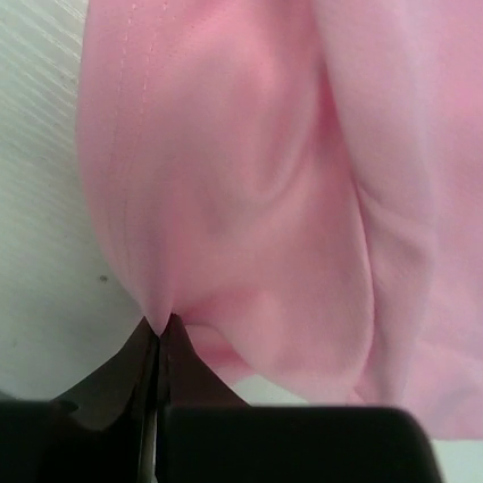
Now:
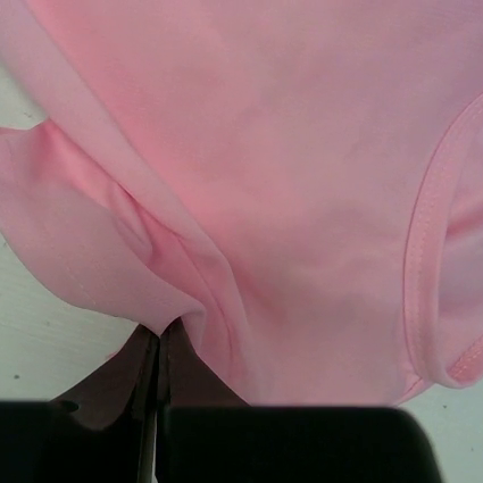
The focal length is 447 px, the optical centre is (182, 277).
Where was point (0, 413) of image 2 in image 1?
on the gripper
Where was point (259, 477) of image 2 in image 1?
on the gripper
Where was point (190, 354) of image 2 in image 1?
on the gripper
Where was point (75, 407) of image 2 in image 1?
on the gripper
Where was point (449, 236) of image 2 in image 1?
out of view
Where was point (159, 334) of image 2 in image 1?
on the gripper
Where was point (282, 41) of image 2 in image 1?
out of view
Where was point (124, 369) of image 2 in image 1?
on the gripper
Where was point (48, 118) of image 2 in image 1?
out of view
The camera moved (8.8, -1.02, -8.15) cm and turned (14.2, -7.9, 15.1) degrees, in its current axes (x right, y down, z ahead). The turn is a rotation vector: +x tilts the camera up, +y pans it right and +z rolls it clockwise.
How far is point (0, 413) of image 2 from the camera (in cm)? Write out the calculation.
Match in image 1: it moves with the camera, so can't triangulate
Depth ≈ 3.3 cm
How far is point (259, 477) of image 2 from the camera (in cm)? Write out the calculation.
Match in image 1: it moves with the camera, so can't triangulate
Depth ≈ 3.0 cm
